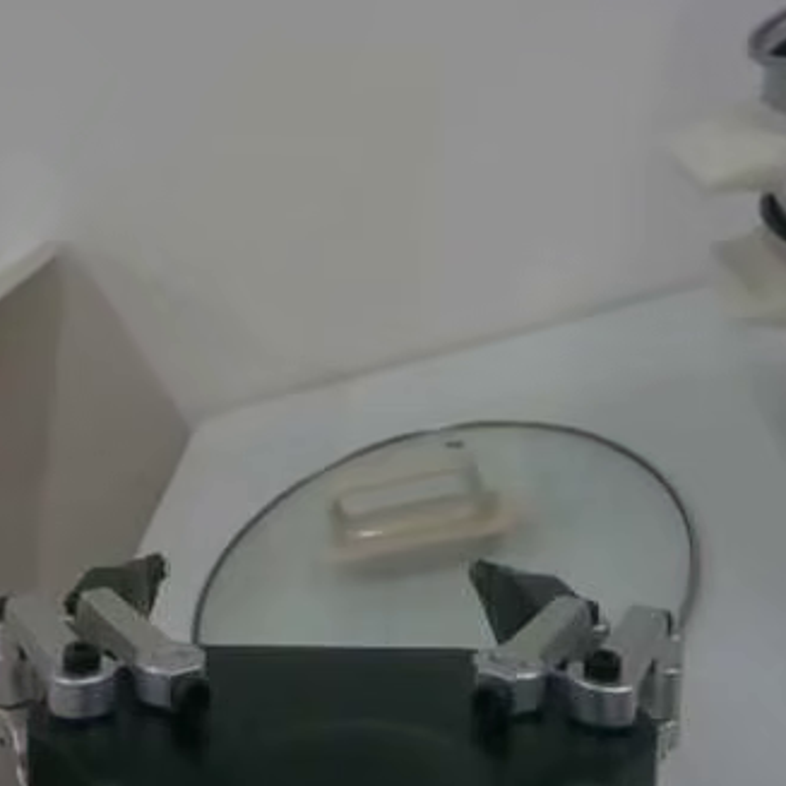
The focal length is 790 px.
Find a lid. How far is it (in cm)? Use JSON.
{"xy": [469, 508], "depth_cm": 42.3}
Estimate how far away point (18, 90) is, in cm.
64.9
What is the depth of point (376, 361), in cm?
69.9
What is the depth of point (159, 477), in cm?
79.0
